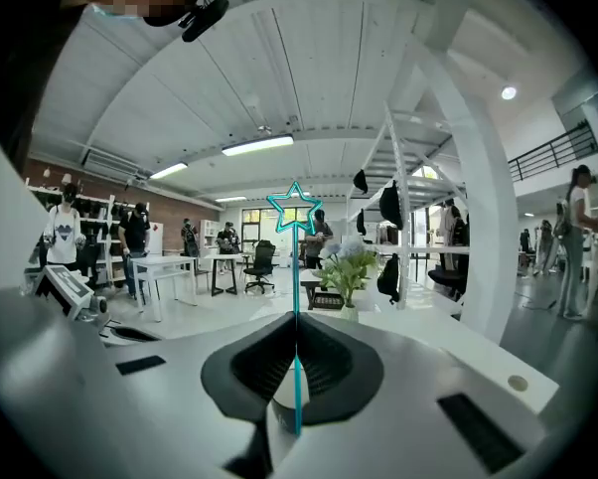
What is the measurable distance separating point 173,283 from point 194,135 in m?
3.003

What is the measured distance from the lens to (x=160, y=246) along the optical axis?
3.808 metres

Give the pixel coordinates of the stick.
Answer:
(296, 279)

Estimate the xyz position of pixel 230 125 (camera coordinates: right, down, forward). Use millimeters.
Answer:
(-1232, -2088, 2201)

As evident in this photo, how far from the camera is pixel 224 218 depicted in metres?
5.131

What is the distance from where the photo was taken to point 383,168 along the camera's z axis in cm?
160.5

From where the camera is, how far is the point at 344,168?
407.1 centimetres

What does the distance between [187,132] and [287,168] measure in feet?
8.886

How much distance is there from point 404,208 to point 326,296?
1.730 metres

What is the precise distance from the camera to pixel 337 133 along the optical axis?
2.392 meters

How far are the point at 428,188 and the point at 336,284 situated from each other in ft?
3.825

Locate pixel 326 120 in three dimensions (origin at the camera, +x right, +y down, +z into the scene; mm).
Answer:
(496, -2077, 2208)

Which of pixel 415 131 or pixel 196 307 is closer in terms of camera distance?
pixel 415 131

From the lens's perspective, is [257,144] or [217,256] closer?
[257,144]

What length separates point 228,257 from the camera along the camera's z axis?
9.546ft

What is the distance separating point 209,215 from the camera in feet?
19.580

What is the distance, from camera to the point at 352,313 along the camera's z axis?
380mm

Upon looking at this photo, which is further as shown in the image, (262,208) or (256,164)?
(262,208)
